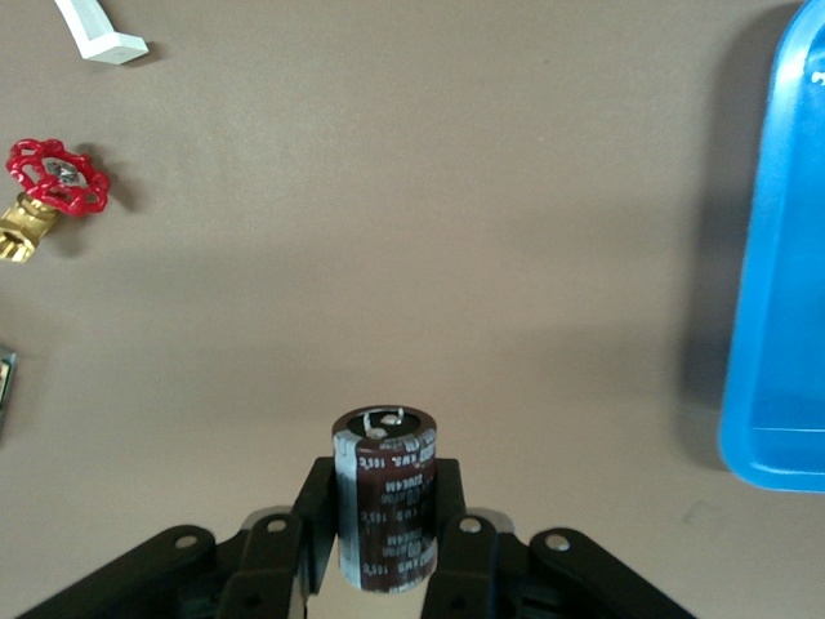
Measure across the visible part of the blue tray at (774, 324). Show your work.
True span ≈ 22.5 cm
Edge pixels: (771, 72), (771, 489)
Apparent span = 489 - 72 = 417 px
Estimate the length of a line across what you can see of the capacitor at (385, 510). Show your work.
True span ≈ 5.2 cm
Edge pixels: (384, 405), (386, 592)
Apparent span = √((386 - 384)² + (592 - 405)²) = 187 px
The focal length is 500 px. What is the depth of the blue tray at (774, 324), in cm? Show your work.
Depth = focal length × true span / apparent span = 500 × 22.5 / 417 = 27.0 cm
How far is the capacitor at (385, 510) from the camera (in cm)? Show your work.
Depth = focal length × true span / apparent span = 500 × 5.2 / 187 = 13.9 cm
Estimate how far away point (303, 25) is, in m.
0.277
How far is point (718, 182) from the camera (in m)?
0.275
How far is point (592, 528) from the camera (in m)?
0.344
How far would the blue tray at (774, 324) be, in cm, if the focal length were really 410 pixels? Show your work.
Depth = focal length × true span / apparent span = 410 × 22.5 / 417 = 22.1 cm
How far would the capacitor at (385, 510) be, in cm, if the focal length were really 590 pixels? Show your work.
Depth = focal length × true span / apparent span = 590 × 5.2 / 187 = 16.4 cm
